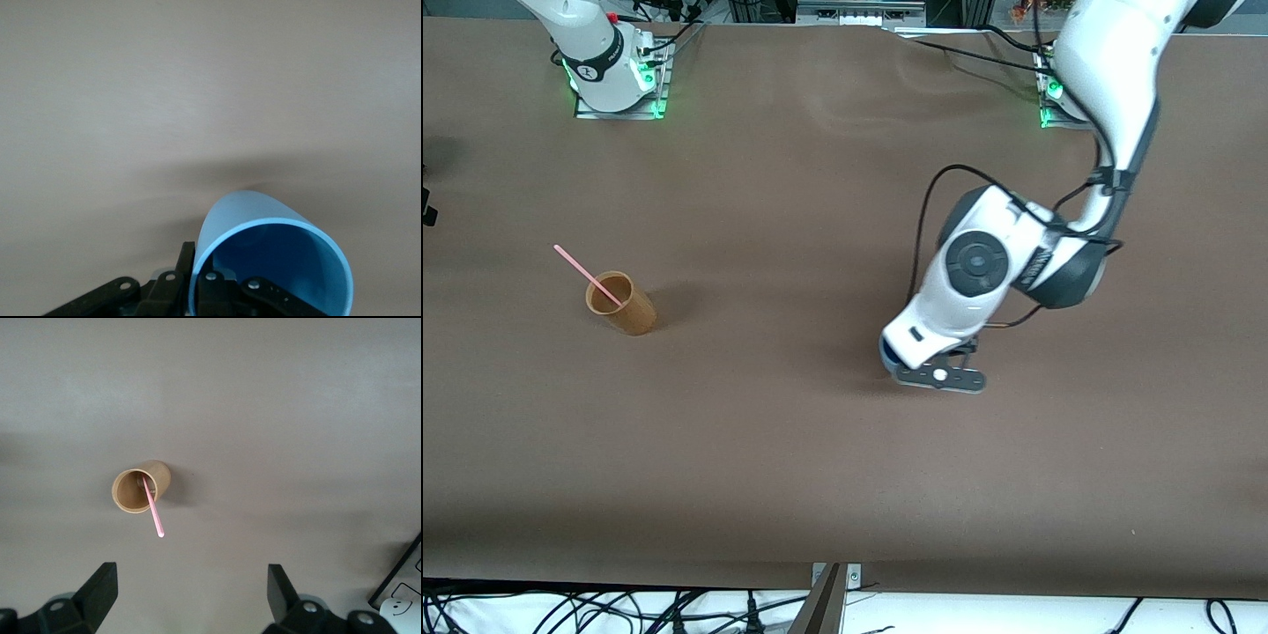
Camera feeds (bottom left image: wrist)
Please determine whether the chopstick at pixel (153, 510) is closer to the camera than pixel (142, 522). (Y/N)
Y
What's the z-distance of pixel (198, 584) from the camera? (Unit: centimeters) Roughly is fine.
Somewhere near 61 centimeters.
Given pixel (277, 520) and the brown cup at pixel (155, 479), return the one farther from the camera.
Pixel (277, 520) is deeper.
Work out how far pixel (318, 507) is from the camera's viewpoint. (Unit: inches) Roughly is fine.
Estimated at 22 inches.
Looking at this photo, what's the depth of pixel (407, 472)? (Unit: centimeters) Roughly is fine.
It's 55 centimeters away.
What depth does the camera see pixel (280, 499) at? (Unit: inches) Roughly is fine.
22 inches, roughly.
